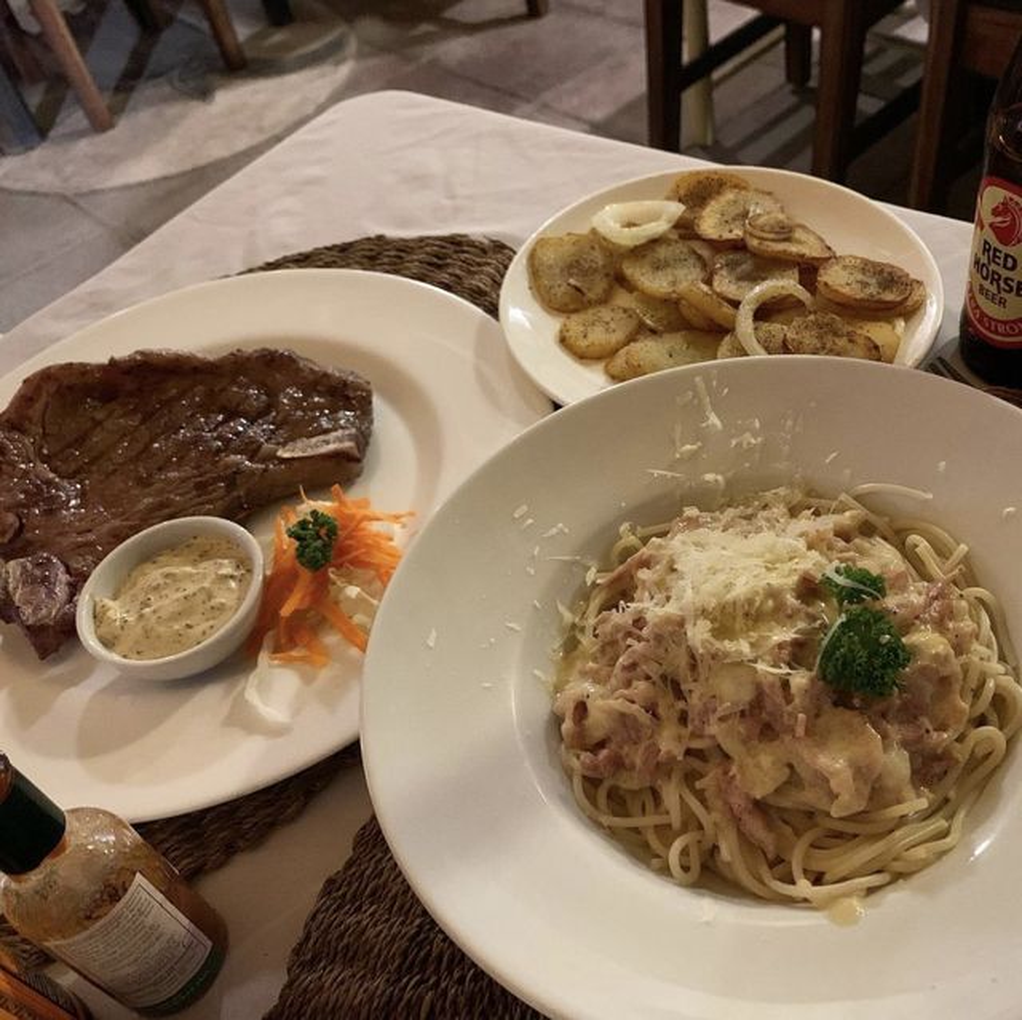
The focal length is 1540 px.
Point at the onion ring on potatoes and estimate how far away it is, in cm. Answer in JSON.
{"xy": [636, 221], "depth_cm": 68.2}
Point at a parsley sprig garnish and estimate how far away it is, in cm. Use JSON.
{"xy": [861, 637], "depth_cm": 46.7}
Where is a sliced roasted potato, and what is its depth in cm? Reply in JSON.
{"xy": [661, 353], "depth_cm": 62.8}
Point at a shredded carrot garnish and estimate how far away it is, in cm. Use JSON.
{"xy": [313, 586], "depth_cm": 57.4}
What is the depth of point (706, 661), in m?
0.487
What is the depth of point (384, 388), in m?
0.679
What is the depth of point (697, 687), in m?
0.490
